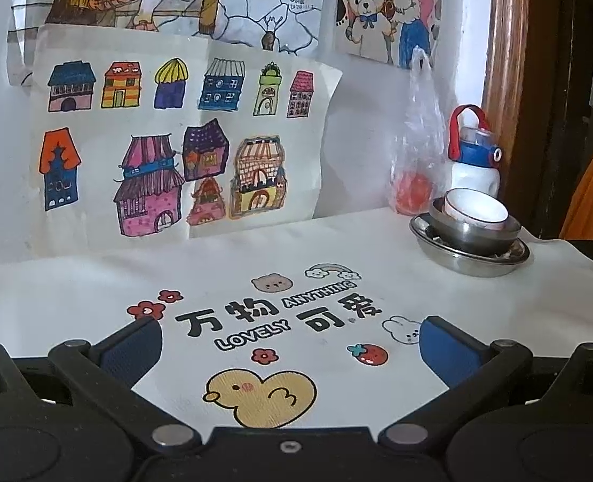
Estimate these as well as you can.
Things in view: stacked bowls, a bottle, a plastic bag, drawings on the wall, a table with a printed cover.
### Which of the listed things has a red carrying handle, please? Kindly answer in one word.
Bottle

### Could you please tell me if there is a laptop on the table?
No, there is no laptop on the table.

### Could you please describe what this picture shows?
A robot gripper faces a table with a white printed cover, with stacked bowls, a bottle and a hanging plastic bag to the right and colorful drawings on the wall behind.

### Is the steel bowl @ (473, 230) nearer to the point the photo was taken from than the surface at (77, 143)? Write 1 for yes and 0 for no.
0

